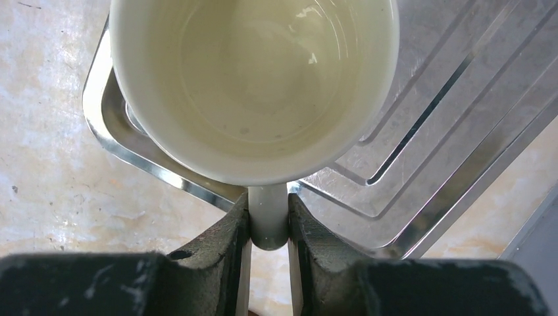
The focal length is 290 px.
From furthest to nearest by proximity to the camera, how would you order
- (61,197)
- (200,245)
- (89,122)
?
(61,197)
(89,122)
(200,245)

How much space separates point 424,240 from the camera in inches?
8.79

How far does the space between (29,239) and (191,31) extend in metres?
0.23

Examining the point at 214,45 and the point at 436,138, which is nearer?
the point at 214,45

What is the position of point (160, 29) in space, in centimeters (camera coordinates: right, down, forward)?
(-4.0, -4.3, 9.4)

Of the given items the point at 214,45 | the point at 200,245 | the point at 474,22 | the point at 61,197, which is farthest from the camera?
the point at 61,197

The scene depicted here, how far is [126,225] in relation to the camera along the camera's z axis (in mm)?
218

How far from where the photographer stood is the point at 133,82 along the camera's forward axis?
0.283 ft

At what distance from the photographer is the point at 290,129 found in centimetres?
11.3

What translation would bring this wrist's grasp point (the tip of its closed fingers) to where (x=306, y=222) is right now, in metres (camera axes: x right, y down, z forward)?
(0.014, 0.002, -0.048)

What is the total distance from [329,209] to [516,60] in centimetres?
15.2

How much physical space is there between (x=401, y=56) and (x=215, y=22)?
11.9cm

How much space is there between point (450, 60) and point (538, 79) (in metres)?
0.06

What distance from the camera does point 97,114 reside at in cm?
18.5

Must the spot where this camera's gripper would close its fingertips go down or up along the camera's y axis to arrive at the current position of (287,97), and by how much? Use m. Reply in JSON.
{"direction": "up", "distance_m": 0.046}

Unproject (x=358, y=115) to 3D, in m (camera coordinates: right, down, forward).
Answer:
(0.025, -0.014, 0.091)

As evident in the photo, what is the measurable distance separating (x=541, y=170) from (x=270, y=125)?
0.701ft

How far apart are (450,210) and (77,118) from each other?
27.3cm

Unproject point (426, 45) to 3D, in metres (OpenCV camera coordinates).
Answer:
(0.089, -0.070, 0.171)

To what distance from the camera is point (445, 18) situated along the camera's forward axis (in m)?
0.17

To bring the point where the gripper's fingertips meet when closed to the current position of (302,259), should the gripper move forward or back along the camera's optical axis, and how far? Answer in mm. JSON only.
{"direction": "back", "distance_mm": 56}

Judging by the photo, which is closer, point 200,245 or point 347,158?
point 200,245

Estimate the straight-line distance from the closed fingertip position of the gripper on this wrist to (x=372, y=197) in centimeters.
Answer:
9.5

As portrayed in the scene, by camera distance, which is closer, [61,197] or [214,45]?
[214,45]

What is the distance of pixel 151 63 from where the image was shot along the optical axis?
9.1 cm

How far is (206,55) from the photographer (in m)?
0.11

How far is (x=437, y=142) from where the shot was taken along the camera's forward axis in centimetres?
19.4
